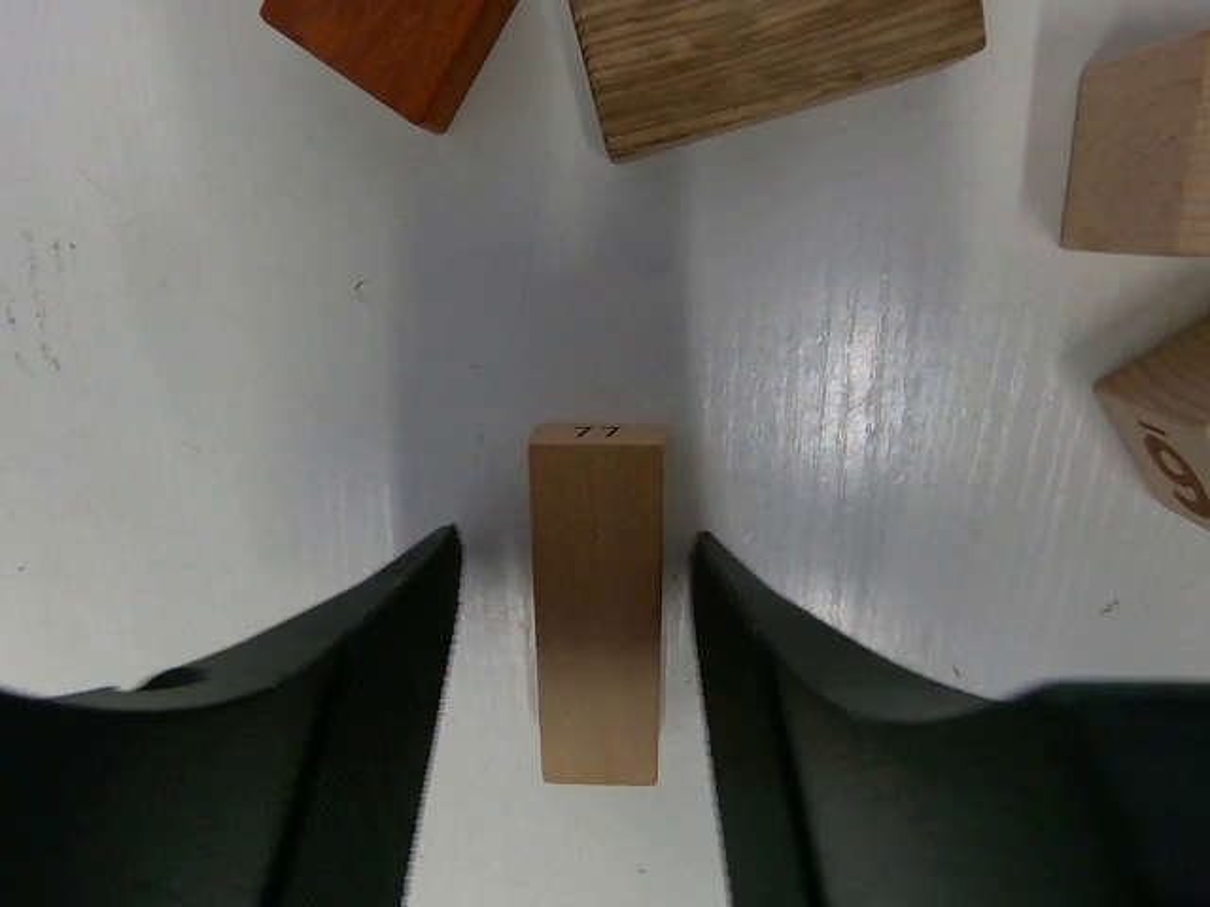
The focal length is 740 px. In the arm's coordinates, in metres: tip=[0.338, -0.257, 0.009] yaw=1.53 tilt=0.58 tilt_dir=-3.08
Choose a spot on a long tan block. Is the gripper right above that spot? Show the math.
Long tan block: pixel (598, 605)
Spot straight below the gripper: (572, 546)
Error right in the image ~ 0.006 m
Error up in the image ~ -0.008 m
Image right, in the arm's axes = (cos(yaw), sin(yaw)) = (cos(1.53), sin(1.53)) = (0.041, 0.999)
Image up, in the arm's axes = (-sin(yaw), cos(yaw)) = (-0.999, 0.041)
Move = error right * image right + error up * image up = 0.006 * (0.041, 0.999) + (-0.008) * (-0.999, 0.041) = (0.008, 0.006) m
Target = tip + move = (0.338, -0.257) + (0.008, 0.006) = (0.346, -0.251) m
Distance to move = sqrt(0.008**2 + 0.006**2) = 0.010 m
Lined up (within 0.02 m)? 0.010 < 0.02, so yes
